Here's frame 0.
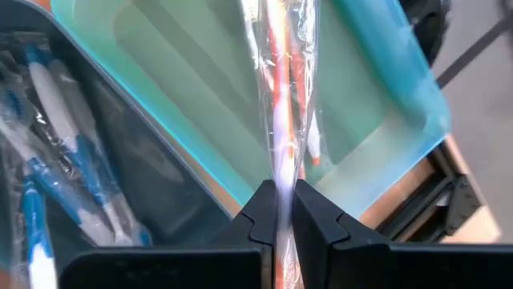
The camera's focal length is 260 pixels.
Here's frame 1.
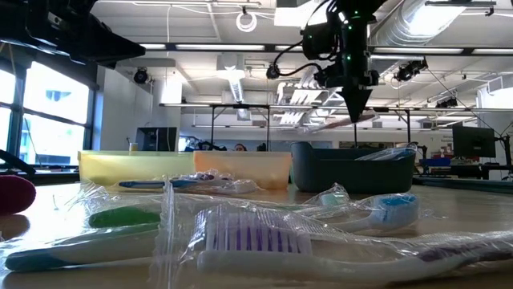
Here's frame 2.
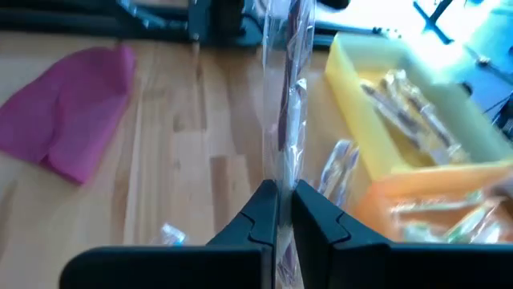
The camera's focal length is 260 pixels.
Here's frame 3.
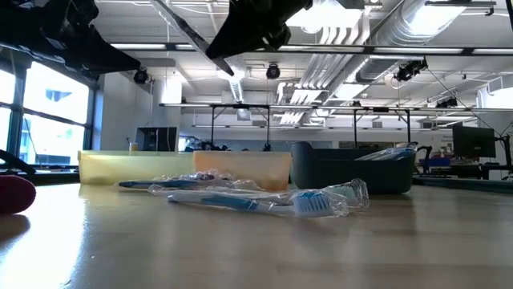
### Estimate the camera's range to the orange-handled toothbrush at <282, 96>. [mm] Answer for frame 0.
around 102 millimeters

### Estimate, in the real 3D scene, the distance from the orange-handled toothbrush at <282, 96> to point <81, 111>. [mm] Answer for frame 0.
around 160 millimeters

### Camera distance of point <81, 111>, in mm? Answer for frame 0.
around 185 millimeters

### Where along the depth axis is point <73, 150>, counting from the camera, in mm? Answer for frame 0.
around 176 millimeters

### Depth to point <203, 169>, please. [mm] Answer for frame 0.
around 238 millimeters

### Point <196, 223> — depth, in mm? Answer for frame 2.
around 269 millimeters

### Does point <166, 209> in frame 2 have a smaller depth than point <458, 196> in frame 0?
yes

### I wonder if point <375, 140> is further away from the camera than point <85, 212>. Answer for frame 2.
yes

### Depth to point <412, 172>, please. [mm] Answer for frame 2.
around 280 millimeters

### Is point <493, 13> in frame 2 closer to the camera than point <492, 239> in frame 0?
no

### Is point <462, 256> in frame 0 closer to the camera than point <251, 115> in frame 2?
yes

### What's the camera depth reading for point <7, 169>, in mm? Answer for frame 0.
around 166 millimeters

